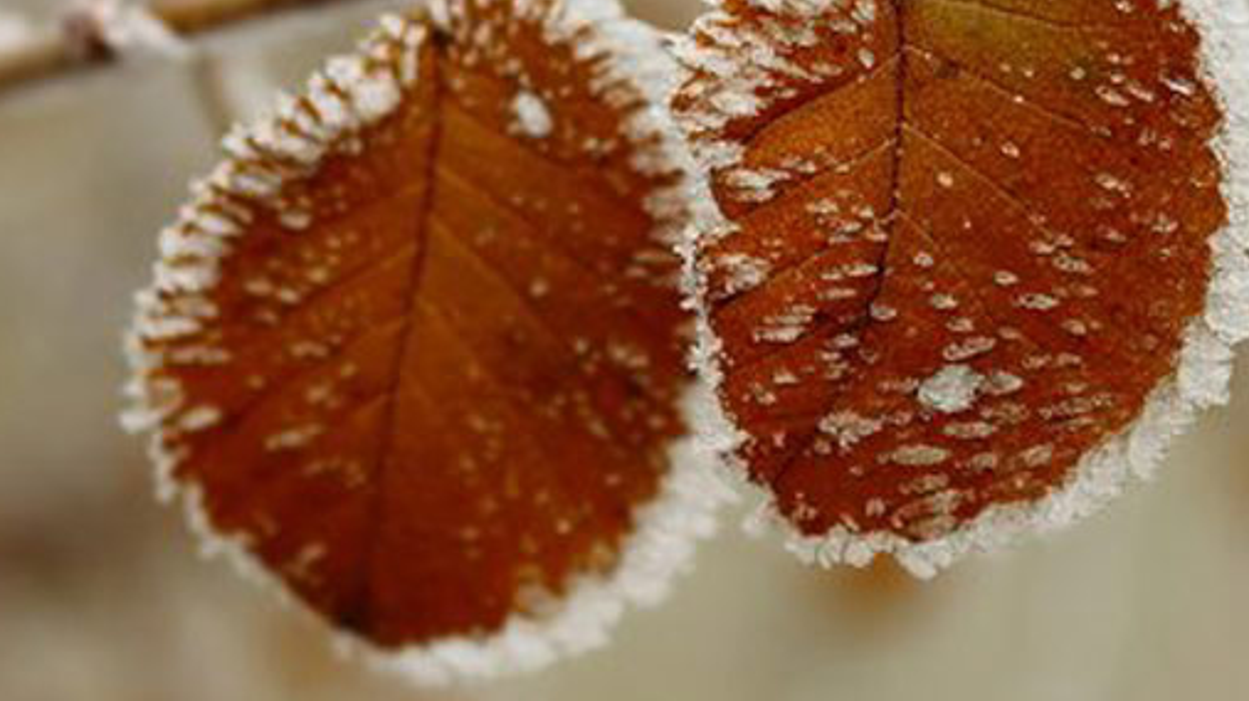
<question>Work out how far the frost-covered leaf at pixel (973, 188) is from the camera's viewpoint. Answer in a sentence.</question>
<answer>The depth is 0.13 m.</answer>
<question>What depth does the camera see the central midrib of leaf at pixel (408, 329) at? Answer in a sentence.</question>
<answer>The depth is 0.16 m.</answer>
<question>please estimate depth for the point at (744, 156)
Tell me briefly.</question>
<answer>0.13 m.</answer>
